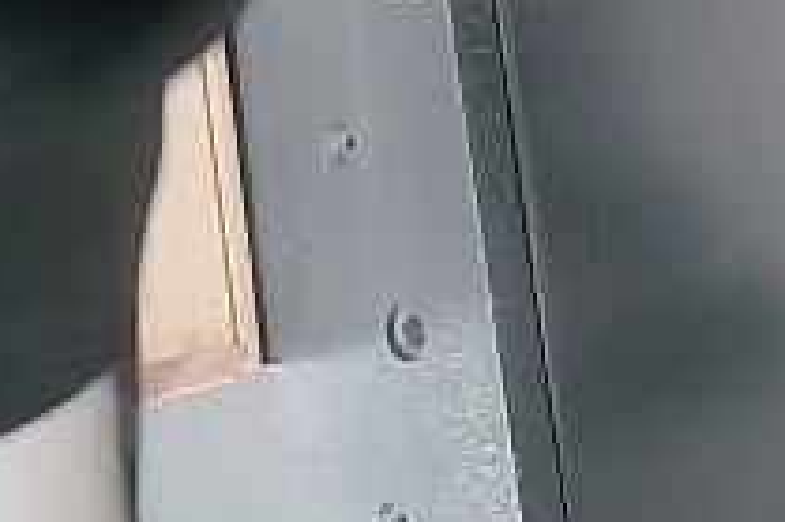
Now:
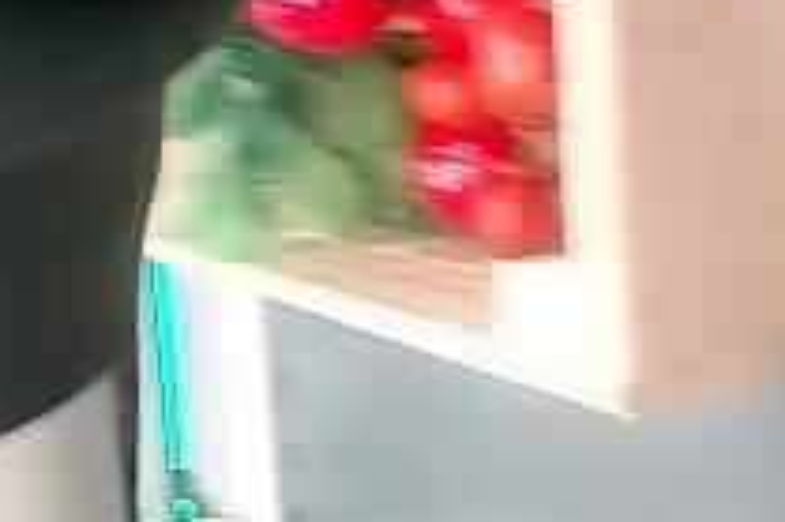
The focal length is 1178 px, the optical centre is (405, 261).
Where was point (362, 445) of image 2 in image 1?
out of view
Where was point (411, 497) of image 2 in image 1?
out of view
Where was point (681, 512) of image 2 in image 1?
out of view
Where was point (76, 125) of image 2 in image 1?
on the gripper
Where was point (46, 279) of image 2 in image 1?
on the gripper
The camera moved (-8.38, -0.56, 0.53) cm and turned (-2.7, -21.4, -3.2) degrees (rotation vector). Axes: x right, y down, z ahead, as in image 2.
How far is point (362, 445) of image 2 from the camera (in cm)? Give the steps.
Match in image 1: out of view, so can't triangulate
Depth ~ 75.4 cm
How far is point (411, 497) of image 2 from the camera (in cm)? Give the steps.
Match in image 1: out of view, so can't triangulate
Depth ~ 68.8 cm
